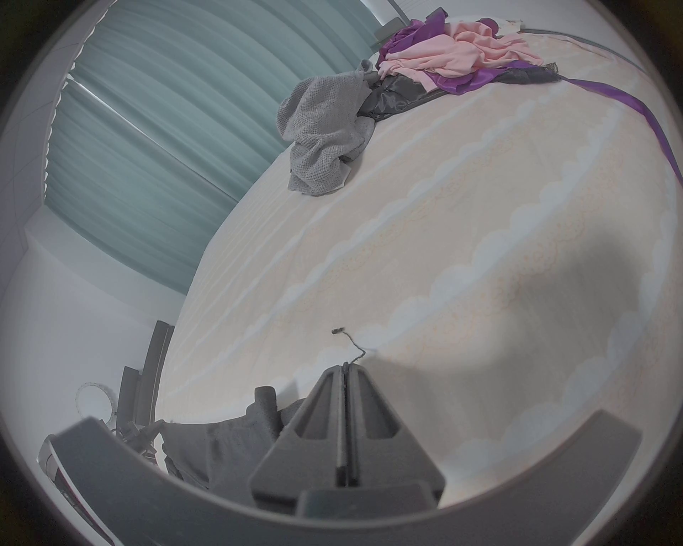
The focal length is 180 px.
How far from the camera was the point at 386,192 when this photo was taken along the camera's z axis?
15.5 cm

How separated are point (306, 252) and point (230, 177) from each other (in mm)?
1548

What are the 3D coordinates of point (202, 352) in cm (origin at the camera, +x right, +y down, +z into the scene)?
(-28.2, 16.1, 30.2)

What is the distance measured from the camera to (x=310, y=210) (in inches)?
9.31

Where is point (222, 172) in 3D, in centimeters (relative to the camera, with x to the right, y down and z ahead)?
(-94.9, -79.7, 120.2)

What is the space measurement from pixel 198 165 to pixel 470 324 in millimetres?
1813

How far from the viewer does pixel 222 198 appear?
1.35 meters

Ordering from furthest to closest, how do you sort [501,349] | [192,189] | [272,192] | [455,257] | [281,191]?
[192,189] → [272,192] → [281,191] → [455,257] → [501,349]

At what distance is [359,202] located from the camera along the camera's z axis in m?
0.17

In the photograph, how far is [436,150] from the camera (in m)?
0.14

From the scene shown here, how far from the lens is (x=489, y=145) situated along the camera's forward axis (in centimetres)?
10.4

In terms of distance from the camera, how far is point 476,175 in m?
0.10

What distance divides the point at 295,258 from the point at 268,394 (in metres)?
0.14

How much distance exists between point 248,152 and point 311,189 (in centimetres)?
137.4

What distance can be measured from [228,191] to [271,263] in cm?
153.0

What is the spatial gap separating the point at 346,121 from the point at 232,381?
379 mm

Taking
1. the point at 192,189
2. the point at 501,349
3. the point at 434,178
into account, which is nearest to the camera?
the point at 501,349

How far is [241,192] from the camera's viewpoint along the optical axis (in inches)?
53.22

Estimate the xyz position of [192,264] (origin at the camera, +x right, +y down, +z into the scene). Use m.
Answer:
(-1.748, -0.094, 1.803)

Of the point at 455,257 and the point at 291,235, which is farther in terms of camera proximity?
the point at 291,235

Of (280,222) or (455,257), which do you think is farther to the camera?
(280,222)

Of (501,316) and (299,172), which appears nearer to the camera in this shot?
(501,316)

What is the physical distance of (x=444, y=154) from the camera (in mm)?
132
